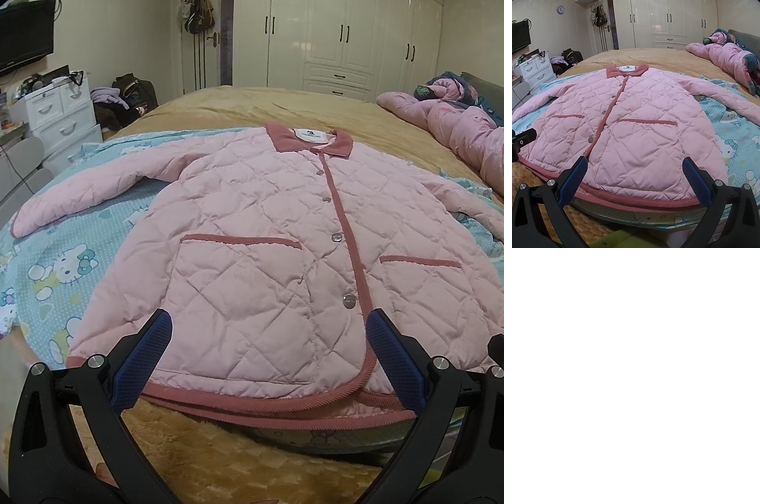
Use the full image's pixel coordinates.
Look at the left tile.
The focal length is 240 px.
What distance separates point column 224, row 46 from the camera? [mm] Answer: 1949 mm
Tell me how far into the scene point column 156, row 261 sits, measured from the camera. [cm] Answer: 24.9 cm
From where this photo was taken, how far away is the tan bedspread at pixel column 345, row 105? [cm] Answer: 116.3 cm
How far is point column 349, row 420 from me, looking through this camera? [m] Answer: 0.156 m
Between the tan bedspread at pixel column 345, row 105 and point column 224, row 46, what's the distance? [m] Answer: 1.873 m
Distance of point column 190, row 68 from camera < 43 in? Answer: no
